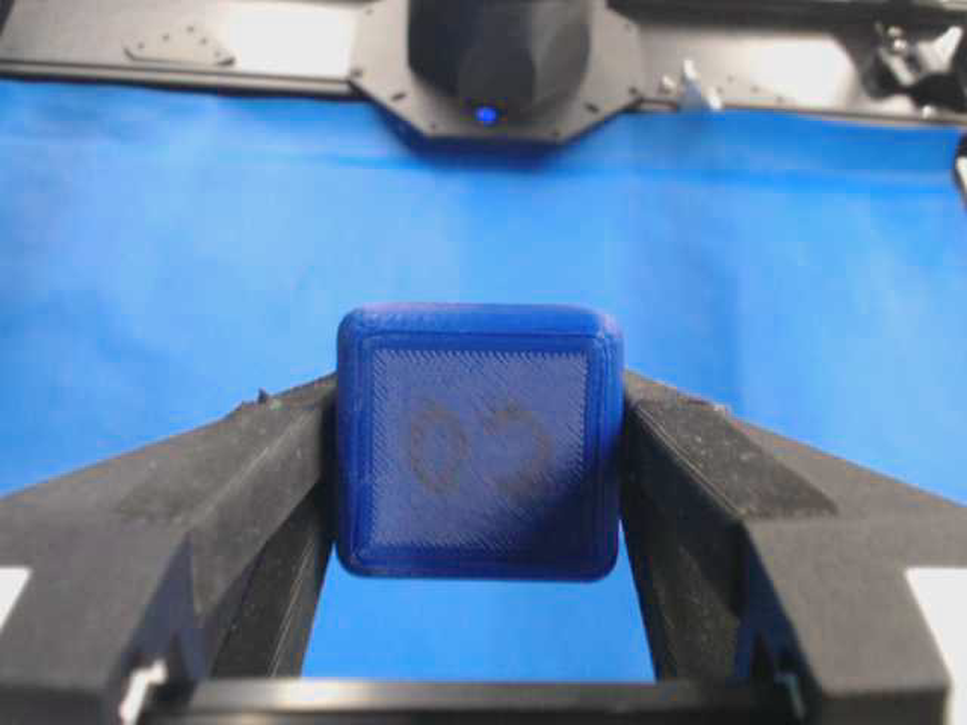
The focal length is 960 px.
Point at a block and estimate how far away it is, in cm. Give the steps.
Position in the image: (479, 441)
Edges: (337, 442), (617, 442)
Apparent span = 617 - 337 = 280 px
Actual span ≈ 4.1 cm
Distance = focal length · actual span / apparent span = 960 · 4.1 / 280 = 14.1 cm
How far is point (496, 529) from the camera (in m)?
0.140
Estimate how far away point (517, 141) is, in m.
0.606
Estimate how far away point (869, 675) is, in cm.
8.5
